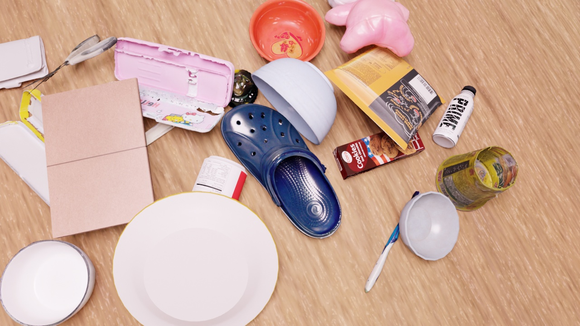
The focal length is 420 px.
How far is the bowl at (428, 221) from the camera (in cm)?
66.0
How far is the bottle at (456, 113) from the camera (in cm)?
72.0
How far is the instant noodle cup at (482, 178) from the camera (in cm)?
66.0
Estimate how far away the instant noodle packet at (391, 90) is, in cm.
67.5
